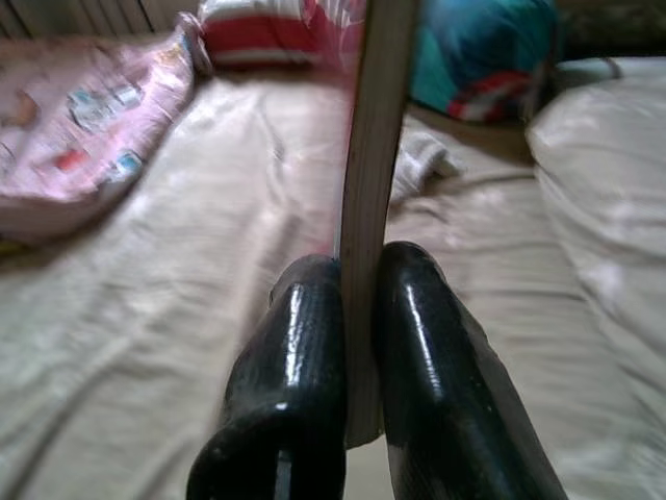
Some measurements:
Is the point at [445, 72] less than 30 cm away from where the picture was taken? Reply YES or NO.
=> NO
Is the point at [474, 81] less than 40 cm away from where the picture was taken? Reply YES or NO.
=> NO
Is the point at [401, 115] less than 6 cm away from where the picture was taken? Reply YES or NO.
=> NO
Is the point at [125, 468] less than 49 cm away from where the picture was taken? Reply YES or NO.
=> YES
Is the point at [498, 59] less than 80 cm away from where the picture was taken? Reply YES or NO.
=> YES
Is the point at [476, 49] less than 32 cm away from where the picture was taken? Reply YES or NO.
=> NO
